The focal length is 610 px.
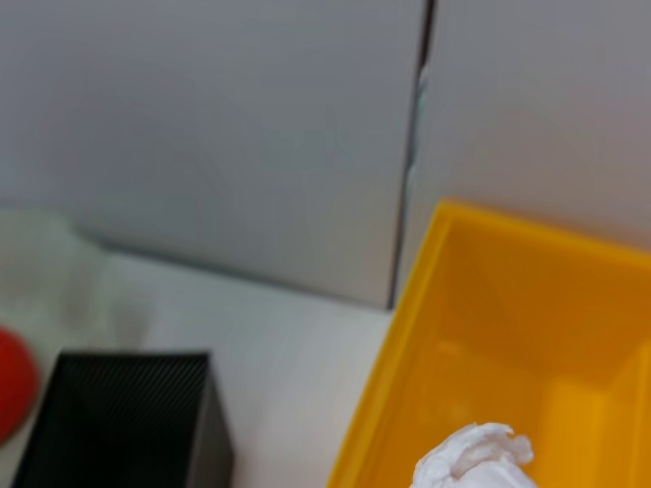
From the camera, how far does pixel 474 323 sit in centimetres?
38.5

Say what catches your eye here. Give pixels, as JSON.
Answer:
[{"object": "paper ball", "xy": [472, 456]}]

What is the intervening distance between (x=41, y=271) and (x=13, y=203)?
0.083 metres

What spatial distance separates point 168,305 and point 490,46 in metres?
0.282

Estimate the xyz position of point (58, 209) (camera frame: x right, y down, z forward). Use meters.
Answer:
(-0.204, -0.027, 0.462)

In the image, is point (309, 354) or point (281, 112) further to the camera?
point (309, 354)

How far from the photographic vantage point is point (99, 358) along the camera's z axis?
290 millimetres

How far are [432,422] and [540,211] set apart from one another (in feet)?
0.464

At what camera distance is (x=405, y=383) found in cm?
33.0

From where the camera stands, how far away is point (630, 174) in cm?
30.0

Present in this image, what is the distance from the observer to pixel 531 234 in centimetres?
32.7

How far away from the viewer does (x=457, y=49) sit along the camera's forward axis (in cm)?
27.9

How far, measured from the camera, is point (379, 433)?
0.922ft

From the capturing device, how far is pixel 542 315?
1.180 feet

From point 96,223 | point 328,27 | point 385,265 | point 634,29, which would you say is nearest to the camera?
point 634,29

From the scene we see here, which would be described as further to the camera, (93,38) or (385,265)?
(385,265)

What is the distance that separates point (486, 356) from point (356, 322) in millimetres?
89

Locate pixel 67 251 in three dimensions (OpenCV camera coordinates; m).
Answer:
(-0.178, 0.004, 0.418)
